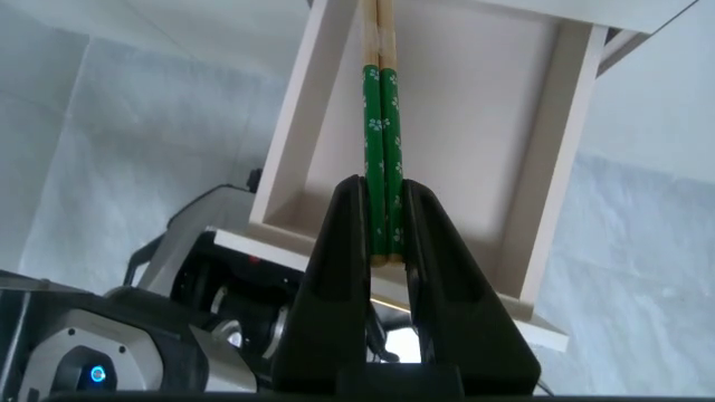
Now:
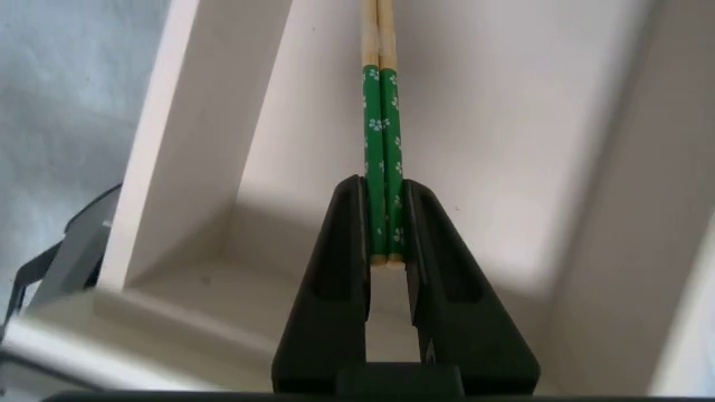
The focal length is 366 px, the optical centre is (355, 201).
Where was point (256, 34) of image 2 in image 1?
[320, 93]
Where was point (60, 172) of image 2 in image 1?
[145, 191]
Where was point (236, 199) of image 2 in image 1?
[303, 189]
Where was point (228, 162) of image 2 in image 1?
[303, 165]
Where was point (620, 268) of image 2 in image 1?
[524, 212]
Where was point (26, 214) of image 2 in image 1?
[115, 225]
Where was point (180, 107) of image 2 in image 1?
[289, 133]
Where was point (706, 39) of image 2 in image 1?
[555, 91]
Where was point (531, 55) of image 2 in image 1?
[475, 99]
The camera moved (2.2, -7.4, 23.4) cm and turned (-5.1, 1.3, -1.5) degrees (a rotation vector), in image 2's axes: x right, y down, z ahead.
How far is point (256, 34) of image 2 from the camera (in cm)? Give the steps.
In image 1: (320, 93)
Lens distortion: small
With the camera's turn undone = (320, 93) rotated by (5.1, -1.3, 1.5) degrees = (314, 55)
Shift in x = 314 − 256 = 58 px
Pixels from centre = 314 − 355 = -41 px
Depth = (focal length × move right − pixels from centre × move ahead) / shift = (366 × 2.2 − (-41) × 23.4) / 58 = (805.2 − (-959.4)) / 58 = 1764.6 / 58 = 30.4 cm
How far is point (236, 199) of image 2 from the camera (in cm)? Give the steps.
In image 1: (303, 189)
Lens distortion: small
With the camera's turn undone = (303, 189) rotated by (5.1, -1.3, 1.5) degrees = (295, 155)
Shift in x = 295 − 236 = 59 px
Pixels from centre = 295 − 355 = -60 px
Depth = (focal length × move right − pixels from centre × move ahead) / shift = (366 × 2.2 − (-60) × 23.4) / 59 = (805.2 − (-1404)) / 59 = 2209.2 / 59 = 37.4 cm
